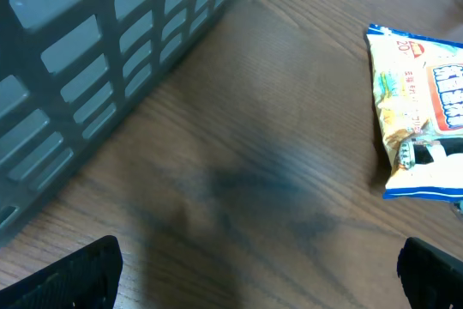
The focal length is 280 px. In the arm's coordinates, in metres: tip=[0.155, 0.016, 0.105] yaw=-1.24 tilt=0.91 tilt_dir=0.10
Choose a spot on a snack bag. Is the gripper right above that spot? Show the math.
Snack bag: pixel (454, 136)
Where the gripper would land: (215, 265)
Gap right in the picture ≈ 0.181 m
Gap up in the picture ≈ 0.101 m
Picture right, in the arm's axes = (cos(yaw), sin(yaw)) = (cos(-1.24), sin(-1.24)) = (0.325, -0.946)
Picture up, in the arm's axes = (-sin(yaw), cos(yaw)) = (0.946, 0.325)
Move = gap right · picture right + gap up · picture up = 0.181 · (0.325, -0.946) + 0.101 · (0.946, 0.325) = (0.154, -0.138) m
Target = tip + move = (0.155, 0.016) + (0.154, -0.138) = (0.309, -0.122) m
Length of the move = √(0.154² + (-0.138)²) = 0.207 m
Lined up (within 0.02 m)? 0.207 ≥ 0.02, so no
